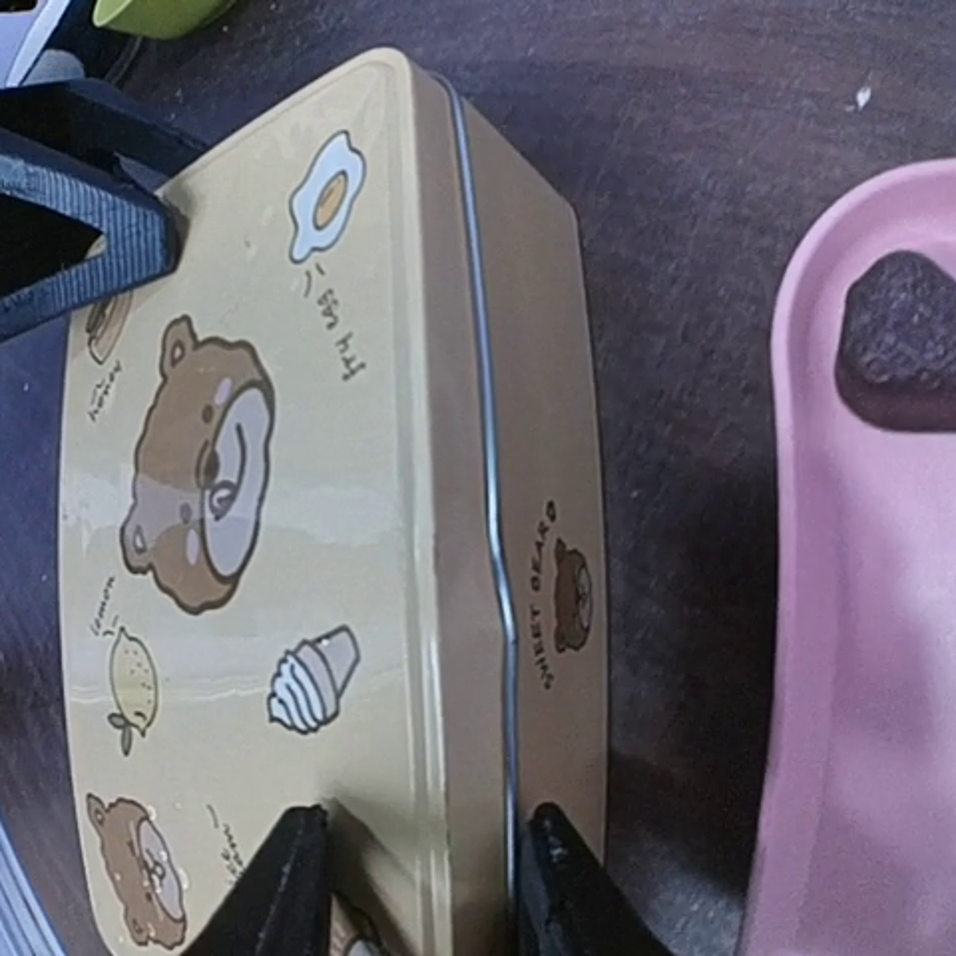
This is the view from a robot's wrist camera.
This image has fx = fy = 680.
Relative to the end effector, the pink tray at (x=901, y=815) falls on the right.
